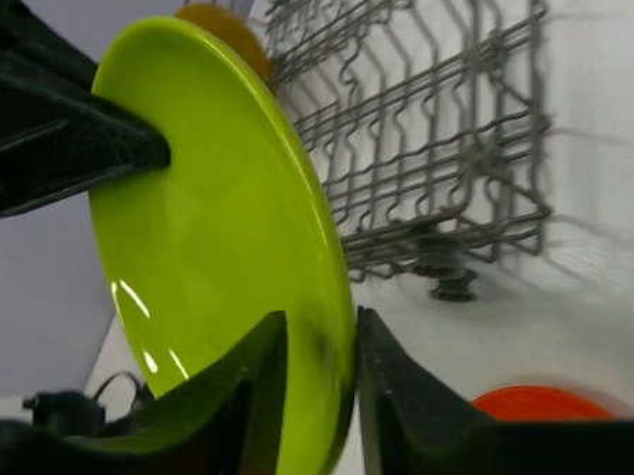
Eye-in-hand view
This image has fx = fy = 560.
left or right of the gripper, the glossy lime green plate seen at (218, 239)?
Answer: Left.
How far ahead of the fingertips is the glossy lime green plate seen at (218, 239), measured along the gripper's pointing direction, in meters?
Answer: Approx. 0.046 meters.
